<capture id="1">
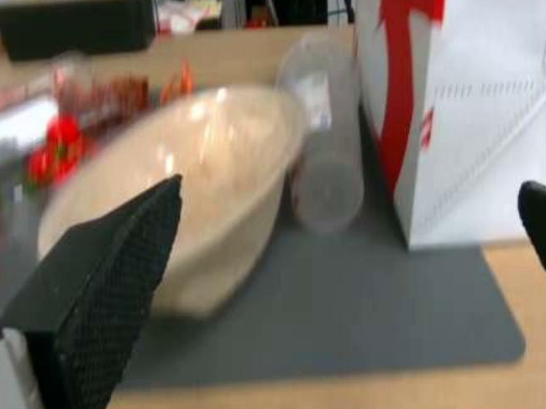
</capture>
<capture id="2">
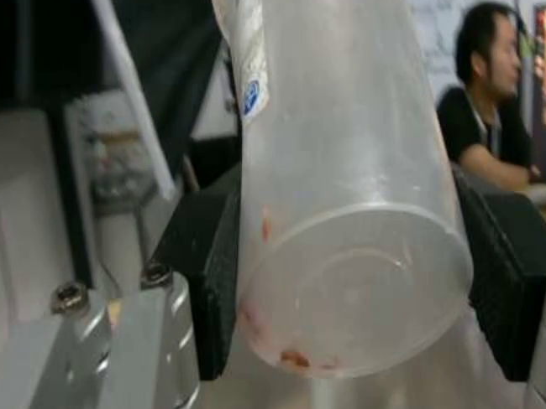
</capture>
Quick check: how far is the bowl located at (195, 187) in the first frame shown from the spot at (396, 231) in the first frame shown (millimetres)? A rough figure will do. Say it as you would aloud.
one hundred sixty-nine millimetres
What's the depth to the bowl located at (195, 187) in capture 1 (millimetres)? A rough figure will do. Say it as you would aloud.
three hundred forty-five millimetres
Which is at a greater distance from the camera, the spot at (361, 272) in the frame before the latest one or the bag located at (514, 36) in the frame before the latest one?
the spot at (361, 272) in the frame before the latest one
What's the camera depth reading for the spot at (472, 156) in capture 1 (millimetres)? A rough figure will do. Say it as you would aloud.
two hundred sixty-eight millimetres
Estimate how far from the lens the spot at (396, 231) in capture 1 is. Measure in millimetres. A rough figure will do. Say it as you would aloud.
three hundred twenty-six millimetres
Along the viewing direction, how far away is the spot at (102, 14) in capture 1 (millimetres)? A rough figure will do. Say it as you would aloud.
six hundred ninety-eight millimetres
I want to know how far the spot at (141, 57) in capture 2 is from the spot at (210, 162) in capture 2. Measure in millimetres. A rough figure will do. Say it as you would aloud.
one thousand five hundred forty-one millimetres
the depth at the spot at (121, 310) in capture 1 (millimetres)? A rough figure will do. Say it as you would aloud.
ninety-one millimetres
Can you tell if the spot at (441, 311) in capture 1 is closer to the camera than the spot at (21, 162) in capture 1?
yes
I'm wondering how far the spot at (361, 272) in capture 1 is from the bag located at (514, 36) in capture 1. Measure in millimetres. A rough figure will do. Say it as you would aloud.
one hundred fifty-nine millimetres
